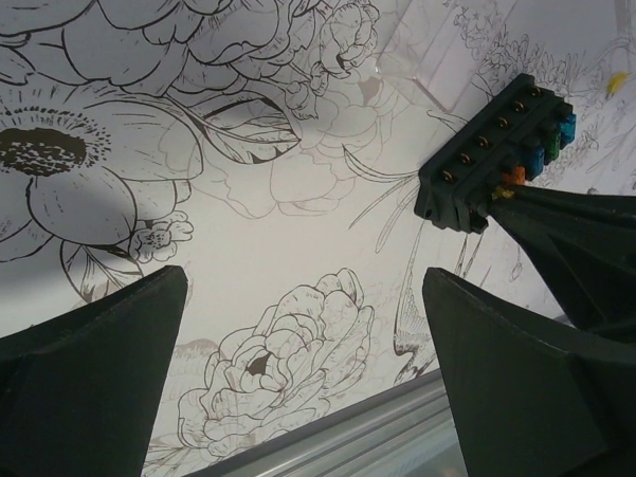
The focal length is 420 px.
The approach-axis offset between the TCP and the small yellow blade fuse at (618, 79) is 22.1 centimetres.
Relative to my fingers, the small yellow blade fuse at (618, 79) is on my right.
